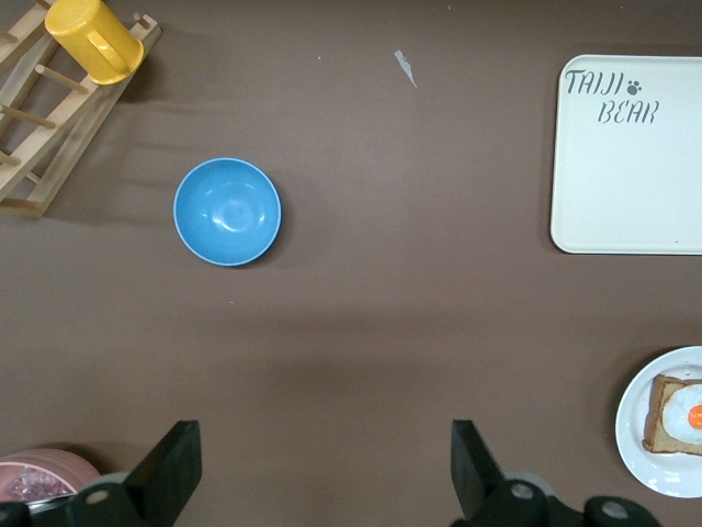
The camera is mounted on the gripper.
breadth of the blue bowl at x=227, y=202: 132 mm.
